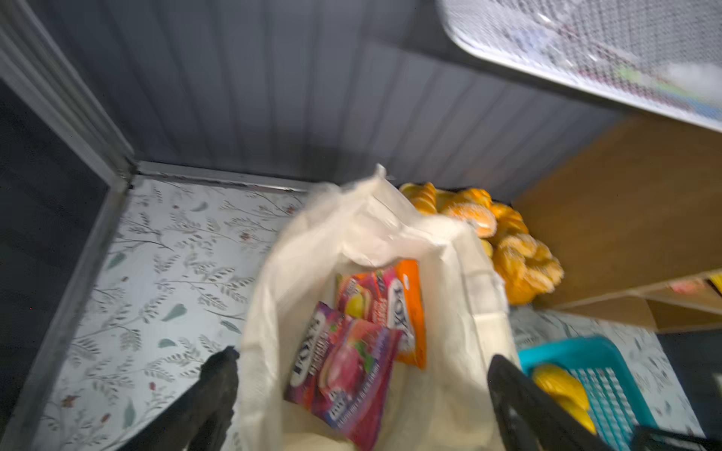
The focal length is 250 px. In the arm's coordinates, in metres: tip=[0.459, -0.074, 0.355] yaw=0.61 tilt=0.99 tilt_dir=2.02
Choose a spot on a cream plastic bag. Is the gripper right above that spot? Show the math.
Cream plastic bag: pixel (449, 418)
Spot straight below the gripper: (307, 376)
Offset right in the image ≈ 0.143 m
Offset up in the image ≈ -0.039 m
Image right, in the arm's axes = (cos(yaw), sin(yaw)) = (cos(0.61), sin(0.61)) = (0.820, 0.573)
Image up, in the arm's axes = (-sin(yaw), cos(yaw)) = (-0.573, 0.820)
Move = offset right * image right + offset up * image up = 0.143 * (0.820, 0.573) + (-0.039) * (-0.573, 0.820) = (0.140, 0.050) m
Target = tip + move = (0.459, -0.074) + (0.140, 0.050) = (0.599, -0.024) m
Distance to move = sqrt(0.140^2 + 0.050^2) = 0.149 m
Lined up (within 0.02 m)? 0.149 >= 0.02, so no
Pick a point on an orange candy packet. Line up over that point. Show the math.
Orange candy packet: pixel (379, 295)
Spot straight below the gripper: (307, 376)
Offset right in the image ≈ 0.099 m
Offset up in the image ≈ 0.102 m
Image right, in the arm's axes = (cos(yaw), sin(yaw)) = (cos(0.61), sin(0.61)) = (0.820, 0.573)
Image up, in the arm's axes = (-sin(yaw), cos(yaw)) = (-0.573, 0.820)
Move = offset right * image right + offset up * image up = 0.099 * (0.820, 0.573) + 0.102 * (-0.573, 0.820) = (0.023, 0.140) m
Target = tip + move = (0.459, -0.074) + (0.023, 0.140) = (0.482, 0.066) m
Distance to move = sqrt(0.023^2 + 0.140^2) = 0.142 m
Already lined up (within 0.02 m)? 0.142 >= 0.02, so no
